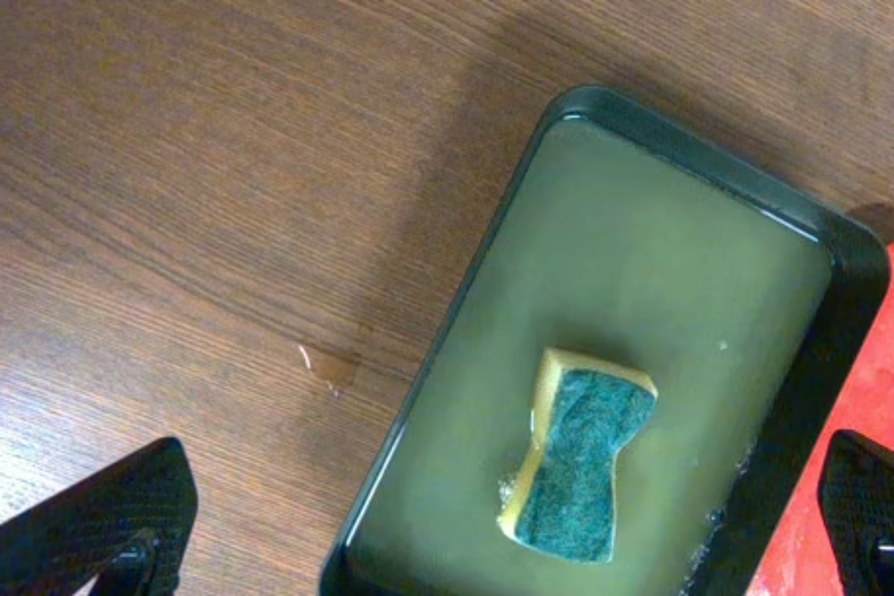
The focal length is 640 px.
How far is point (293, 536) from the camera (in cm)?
31.4
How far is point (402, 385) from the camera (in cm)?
32.0
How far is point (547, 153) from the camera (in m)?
0.321
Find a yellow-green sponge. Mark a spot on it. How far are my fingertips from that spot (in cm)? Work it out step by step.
Where the fingertips would meet: at (506, 469), depth: about 9.5 cm
Yellow-green sponge: at (595, 397), depth: about 30.0 cm
Forward = object depth - fingertip depth = 30.0 - 9.5 = 20.5 cm
Right of the fingertips: about 4.0 cm
Down from the fingertips: about 3.8 cm
Distance = sqrt(forward^2 + right^2 + down^2) = sqrt(20.5^2 + 4.0^2 + 3.8^2) = 21.2 cm
